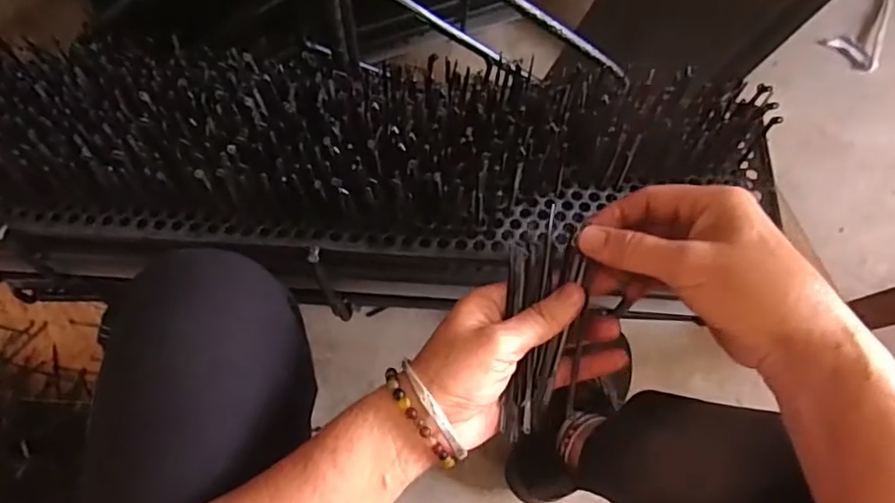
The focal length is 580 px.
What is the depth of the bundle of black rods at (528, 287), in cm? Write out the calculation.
Edges: (551, 204), (533, 430)
True span: about 12.9 cm
Apparent span = sqrt((551 - 533)^2 + (430 - 204)^2) = 227 px
Distance from the camera = focal length * true span / apparent span = 580 * 12.9 / 227 = 33.0 cm
